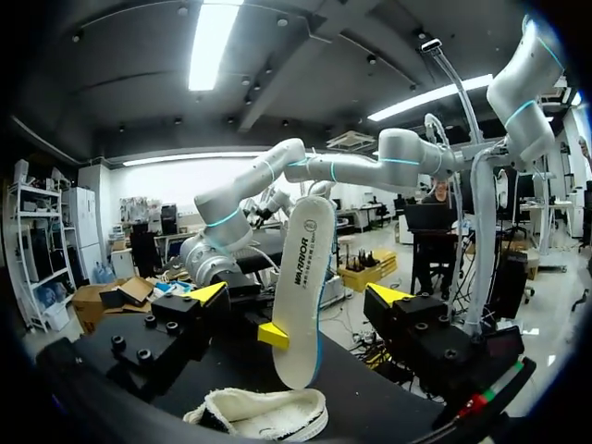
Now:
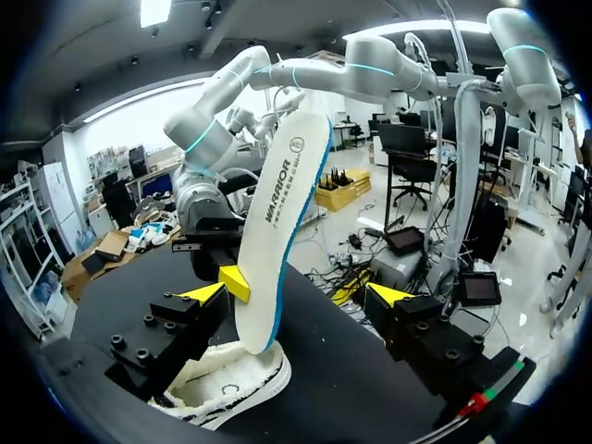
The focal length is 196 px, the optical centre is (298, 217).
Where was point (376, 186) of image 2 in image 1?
[402, 265]
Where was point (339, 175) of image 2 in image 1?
[367, 256]
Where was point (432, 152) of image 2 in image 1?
[454, 225]
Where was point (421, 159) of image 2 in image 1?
[444, 234]
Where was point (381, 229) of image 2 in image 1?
hidden
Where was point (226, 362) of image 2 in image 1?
[265, 410]
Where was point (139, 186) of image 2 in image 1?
[167, 243]
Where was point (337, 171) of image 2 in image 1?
[364, 253]
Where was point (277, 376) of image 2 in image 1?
[318, 420]
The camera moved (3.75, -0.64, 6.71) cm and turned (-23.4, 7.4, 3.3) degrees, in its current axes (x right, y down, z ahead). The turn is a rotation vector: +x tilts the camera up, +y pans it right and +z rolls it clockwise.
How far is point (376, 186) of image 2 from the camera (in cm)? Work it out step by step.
Match in image 1: (402, 265)
Lens distortion: too large to triangulate
Estimated depth: about 282.9 cm
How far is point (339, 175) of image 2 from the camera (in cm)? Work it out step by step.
Match in image 1: (367, 256)
Lens distortion: small
Without the rotation = (367, 256) rotated by (23.4, -7.4, -3.3) degrees = (339, 172)
Parallax in y = 172 - 175 = -3 px, too small to triangulate
Estimated depth: about 233.0 cm
